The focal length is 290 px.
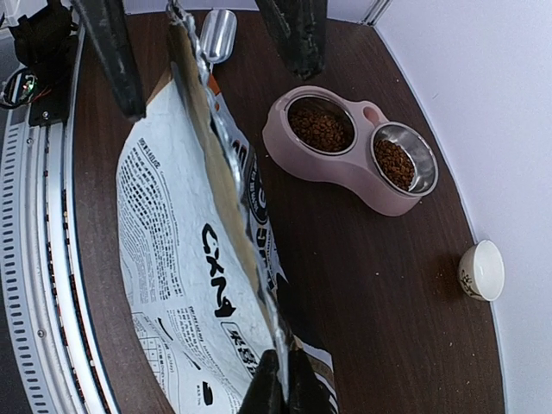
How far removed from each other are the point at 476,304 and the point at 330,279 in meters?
0.361

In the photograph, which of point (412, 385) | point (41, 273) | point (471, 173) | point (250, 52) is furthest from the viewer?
point (471, 173)

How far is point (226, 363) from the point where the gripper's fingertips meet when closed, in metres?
0.054

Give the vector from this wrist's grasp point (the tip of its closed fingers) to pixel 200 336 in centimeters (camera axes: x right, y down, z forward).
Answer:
(-4.4, 1.5, 4.8)

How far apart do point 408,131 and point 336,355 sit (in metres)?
0.386

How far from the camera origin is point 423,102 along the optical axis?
2.054 ft

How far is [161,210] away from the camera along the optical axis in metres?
0.154

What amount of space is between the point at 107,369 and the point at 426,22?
90.5 centimetres

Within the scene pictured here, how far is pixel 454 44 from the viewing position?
507 millimetres

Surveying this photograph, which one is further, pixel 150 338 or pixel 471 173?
pixel 471 173

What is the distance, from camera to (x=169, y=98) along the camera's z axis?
0.432ft

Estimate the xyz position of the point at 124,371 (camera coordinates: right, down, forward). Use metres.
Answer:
(-0.192, 0.205, 0.285)

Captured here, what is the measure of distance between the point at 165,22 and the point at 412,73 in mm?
587

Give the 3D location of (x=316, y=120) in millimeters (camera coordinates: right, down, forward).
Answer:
(57, -134, 451)

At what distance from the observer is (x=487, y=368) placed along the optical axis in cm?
45.4

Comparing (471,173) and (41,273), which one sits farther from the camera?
(471,173)

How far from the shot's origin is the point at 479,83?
48.4 cm

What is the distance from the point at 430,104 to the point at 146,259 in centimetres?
68.4

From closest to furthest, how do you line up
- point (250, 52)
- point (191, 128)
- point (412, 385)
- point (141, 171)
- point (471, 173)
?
point (191, 128)
point (141, 171)
point (412, 385)
point (250, 52)
point (471, 173)

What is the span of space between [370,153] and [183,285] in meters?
0.367

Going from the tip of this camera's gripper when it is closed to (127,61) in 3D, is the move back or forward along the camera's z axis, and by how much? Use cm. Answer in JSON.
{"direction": "back", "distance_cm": 2.7}

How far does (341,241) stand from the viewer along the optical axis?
0.434 m

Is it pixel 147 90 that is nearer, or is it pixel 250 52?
pixel 147 90

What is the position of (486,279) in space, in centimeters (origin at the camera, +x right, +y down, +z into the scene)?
(41.0, 14.9, 46.8)

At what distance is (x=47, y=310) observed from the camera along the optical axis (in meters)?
0.273

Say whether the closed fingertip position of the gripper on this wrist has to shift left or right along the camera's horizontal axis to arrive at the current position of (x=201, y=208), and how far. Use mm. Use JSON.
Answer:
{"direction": "left", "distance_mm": 37}

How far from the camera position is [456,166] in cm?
58.4
